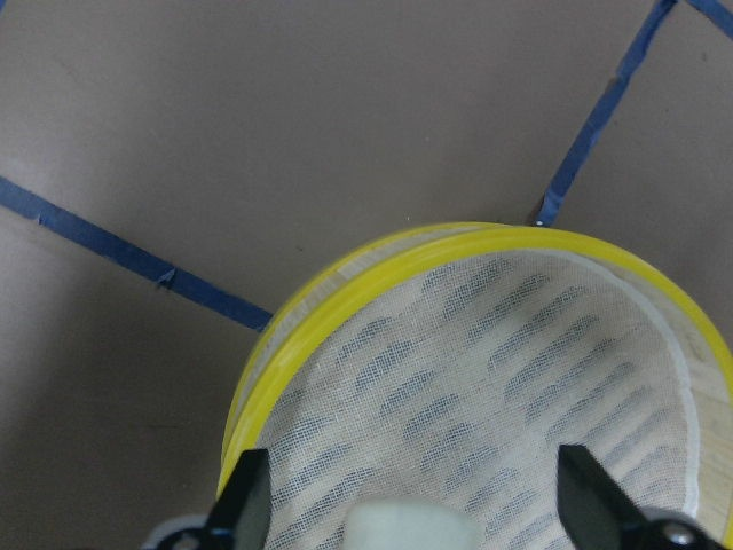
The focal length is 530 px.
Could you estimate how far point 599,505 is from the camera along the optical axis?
0.393 feet

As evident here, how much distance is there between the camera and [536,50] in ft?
0.800

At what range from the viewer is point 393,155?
252 mm

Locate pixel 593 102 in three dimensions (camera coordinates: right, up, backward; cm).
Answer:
(10.4, 8.1, -24.7)

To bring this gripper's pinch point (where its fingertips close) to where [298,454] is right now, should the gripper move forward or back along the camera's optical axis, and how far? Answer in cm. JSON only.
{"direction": "forward", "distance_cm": 3.7}

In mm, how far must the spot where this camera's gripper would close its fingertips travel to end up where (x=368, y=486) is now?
56

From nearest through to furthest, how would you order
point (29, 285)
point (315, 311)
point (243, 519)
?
point (243, 519) < point (315, 311) < point (29, 285)

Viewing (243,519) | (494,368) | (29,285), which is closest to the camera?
(243,519)

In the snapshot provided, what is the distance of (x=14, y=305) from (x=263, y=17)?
0.174 metres

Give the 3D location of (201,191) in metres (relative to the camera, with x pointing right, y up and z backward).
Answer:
(-0.077, 0.039, -0.243)

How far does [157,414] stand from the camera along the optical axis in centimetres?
24.9

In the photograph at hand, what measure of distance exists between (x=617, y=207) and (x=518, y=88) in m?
0.074

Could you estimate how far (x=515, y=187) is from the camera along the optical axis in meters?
0.253

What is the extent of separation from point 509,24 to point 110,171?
0.630 feet

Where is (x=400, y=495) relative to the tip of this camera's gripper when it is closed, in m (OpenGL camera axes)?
(0.000, -0.030, -0.052)

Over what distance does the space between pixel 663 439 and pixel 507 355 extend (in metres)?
0.085

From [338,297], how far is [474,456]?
97 mm

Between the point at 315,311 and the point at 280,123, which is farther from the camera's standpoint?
the point at 280,123

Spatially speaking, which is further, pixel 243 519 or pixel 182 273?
pixel 182 273

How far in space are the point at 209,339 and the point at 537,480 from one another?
0.518 ft

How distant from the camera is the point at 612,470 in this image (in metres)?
0.234

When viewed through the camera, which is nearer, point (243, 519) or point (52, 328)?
point (243, 519)

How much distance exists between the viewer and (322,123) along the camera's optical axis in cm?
24.9

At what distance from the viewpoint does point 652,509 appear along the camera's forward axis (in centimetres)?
23.4

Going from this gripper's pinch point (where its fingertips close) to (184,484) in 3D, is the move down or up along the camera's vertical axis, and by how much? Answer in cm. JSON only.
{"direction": "down", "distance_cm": 4.1}

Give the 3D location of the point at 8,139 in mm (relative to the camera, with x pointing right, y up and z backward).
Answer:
(-159, 61, -233)

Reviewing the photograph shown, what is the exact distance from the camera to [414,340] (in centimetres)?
20.8
